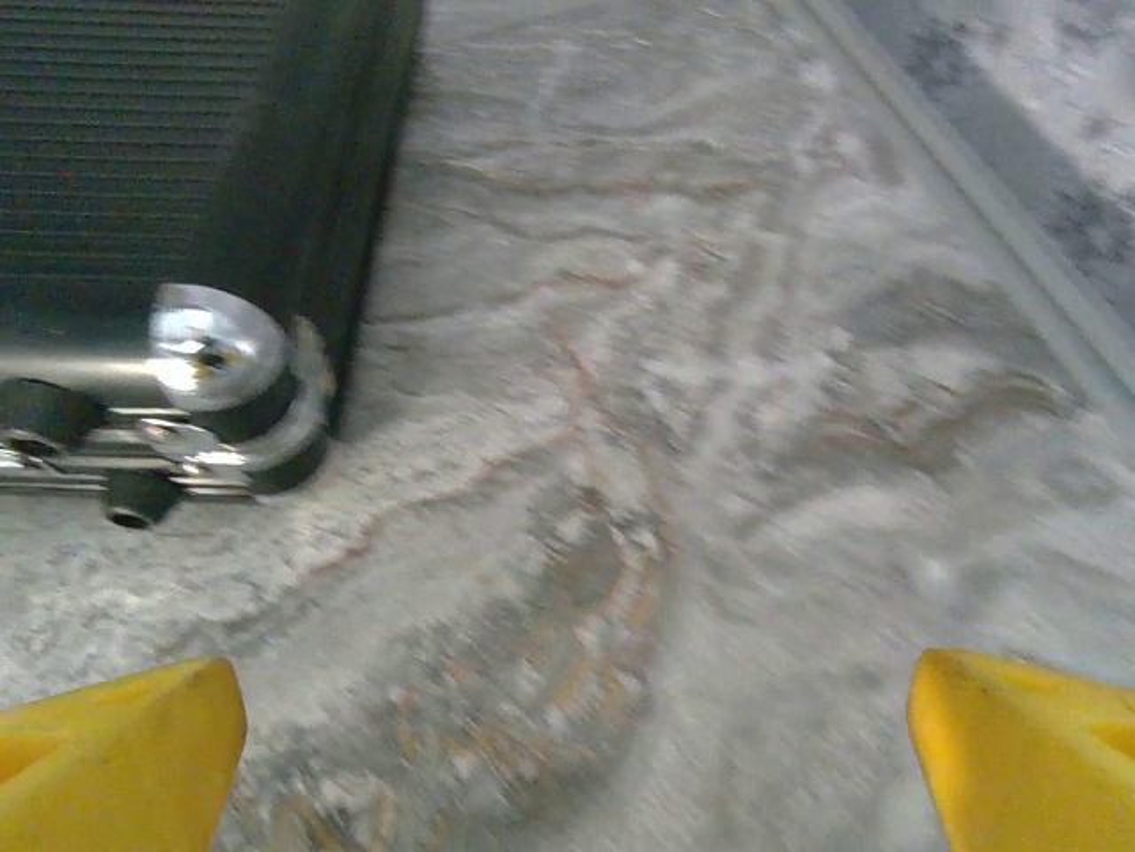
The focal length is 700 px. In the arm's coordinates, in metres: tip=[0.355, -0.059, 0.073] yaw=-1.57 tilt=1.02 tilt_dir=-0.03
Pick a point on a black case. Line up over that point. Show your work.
Black case: pixel (178, 158)
Where the gripper would land: (568, 751)
Gap right in the picture ≈ -0.073 m
Gap up in the picture ≈ 0.092 m
Picture right, in the arm's axes = (cos(yaw), sin(yaw)) = (cos(-1.57), sin(-1.57)) = (0.001, -1.000)
Picture up, in the arm's axes = (-sin(yaw), cos(yaw)) = (1.000, 0.001)
Move = gap right · picture right + gap up · picture up = -0.073 · (0.001, -1.000) + 0.092 · (1.000, 0.001) = (0.092, 0.073) m
Goal = tip + move = (0.355, -0.059) + (0.092, 0.073) = (0.447, 0.014) m
Length of the move = √(0.092² + 0.073²) = 0.117 m
Already lined up (within 0.02 m)? 0.117 ≥ 0.02, so no
